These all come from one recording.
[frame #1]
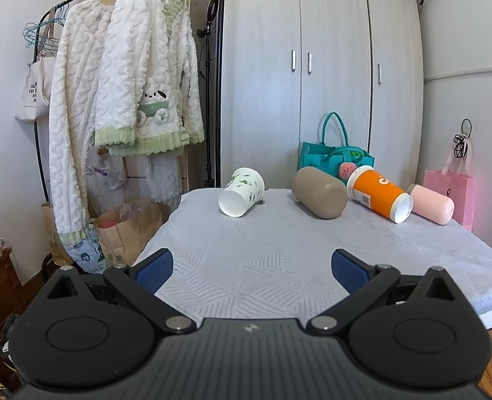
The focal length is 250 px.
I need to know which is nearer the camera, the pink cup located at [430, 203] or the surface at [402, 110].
the pink cup located at [430, 203]

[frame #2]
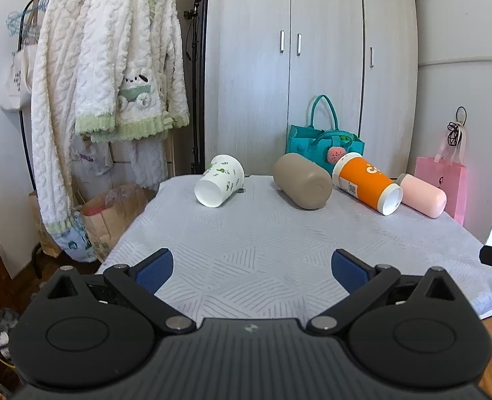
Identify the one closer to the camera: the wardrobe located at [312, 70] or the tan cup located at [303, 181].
the tan cup

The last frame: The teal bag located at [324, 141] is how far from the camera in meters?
0.830 metres

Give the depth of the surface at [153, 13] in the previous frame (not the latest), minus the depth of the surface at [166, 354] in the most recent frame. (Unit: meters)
0.510 metres

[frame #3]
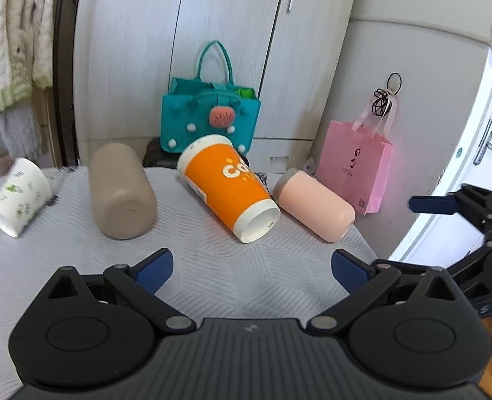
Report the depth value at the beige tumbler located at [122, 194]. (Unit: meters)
0.220 metres

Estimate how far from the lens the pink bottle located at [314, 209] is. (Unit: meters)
0.313 metres

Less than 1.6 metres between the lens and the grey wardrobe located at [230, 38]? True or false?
true

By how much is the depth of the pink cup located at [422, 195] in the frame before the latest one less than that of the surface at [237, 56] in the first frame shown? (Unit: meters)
0.508 metres

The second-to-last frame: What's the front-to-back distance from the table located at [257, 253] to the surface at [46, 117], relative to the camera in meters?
0.261 metres

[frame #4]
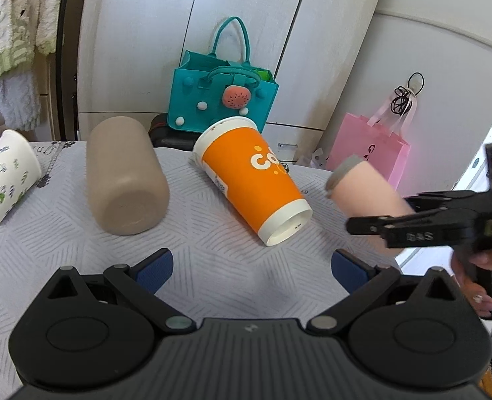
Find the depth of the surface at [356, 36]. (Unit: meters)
0.767 metres

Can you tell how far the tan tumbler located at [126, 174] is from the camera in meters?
0.175 metres

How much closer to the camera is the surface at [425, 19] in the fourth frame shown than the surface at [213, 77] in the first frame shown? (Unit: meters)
0.515 metres

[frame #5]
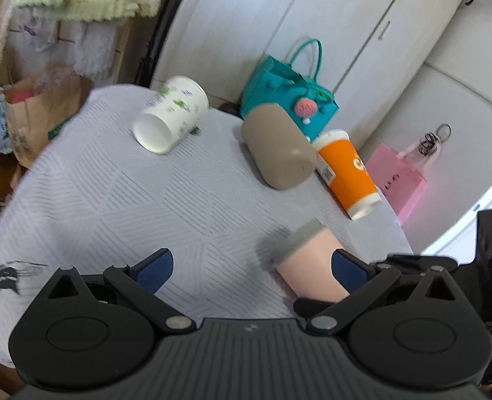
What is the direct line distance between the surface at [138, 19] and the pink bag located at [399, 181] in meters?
1.217 metres

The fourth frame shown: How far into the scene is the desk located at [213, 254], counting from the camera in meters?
0.225 metres

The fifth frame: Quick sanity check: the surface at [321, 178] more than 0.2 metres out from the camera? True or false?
true

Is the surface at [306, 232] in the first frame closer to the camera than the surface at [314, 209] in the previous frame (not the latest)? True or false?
false

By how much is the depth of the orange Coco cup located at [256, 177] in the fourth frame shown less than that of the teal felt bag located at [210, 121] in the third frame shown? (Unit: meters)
0.426 metres

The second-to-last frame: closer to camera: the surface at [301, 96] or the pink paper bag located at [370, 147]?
the pink paper bag located at [370, 147]

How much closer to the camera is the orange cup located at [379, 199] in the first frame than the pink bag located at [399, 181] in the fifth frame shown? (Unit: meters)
0.418 metres

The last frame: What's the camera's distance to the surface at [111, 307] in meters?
0.061 metres

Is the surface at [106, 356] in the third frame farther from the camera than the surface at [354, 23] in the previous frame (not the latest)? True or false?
false

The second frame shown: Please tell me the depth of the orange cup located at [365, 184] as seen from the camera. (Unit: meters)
0.411 metres

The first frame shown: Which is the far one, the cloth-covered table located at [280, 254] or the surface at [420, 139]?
the surface at [420, 139]

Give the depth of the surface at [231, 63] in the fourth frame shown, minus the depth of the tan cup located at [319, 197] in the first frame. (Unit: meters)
0.244 metres

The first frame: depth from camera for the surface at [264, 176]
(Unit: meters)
1.072 metres

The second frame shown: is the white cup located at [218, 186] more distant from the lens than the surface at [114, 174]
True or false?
false

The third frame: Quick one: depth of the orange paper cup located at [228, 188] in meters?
0.280 metres

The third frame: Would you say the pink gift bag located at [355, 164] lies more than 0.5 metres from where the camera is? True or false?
true

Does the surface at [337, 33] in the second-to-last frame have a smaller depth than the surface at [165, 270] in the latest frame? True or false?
false

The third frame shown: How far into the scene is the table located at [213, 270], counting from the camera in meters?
0.250 metres

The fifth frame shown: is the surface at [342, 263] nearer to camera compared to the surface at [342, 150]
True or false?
true

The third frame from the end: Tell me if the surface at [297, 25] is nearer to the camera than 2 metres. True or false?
true

